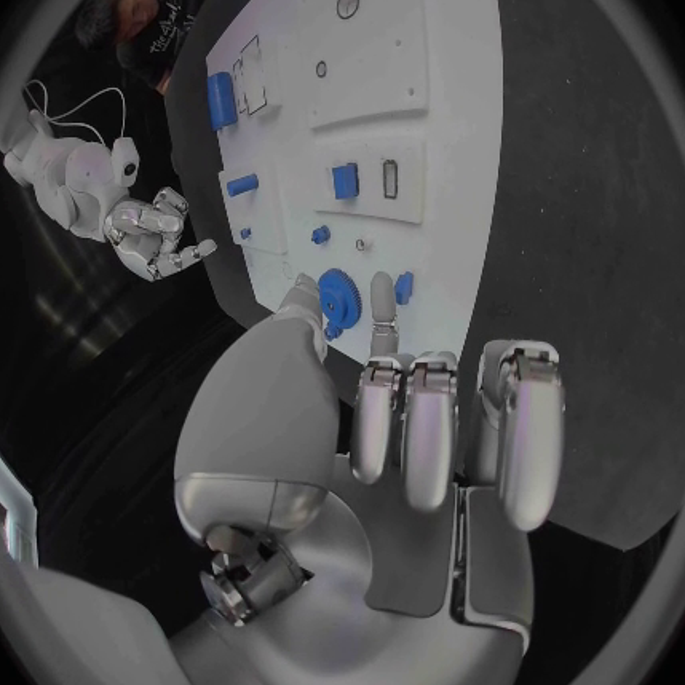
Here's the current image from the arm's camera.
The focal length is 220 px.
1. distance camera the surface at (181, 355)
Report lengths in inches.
38.6 in
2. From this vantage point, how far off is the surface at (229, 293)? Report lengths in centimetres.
53.8 cm
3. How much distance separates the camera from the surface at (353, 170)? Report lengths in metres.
0.162 m
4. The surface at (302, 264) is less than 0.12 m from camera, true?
no
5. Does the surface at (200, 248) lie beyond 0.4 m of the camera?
no
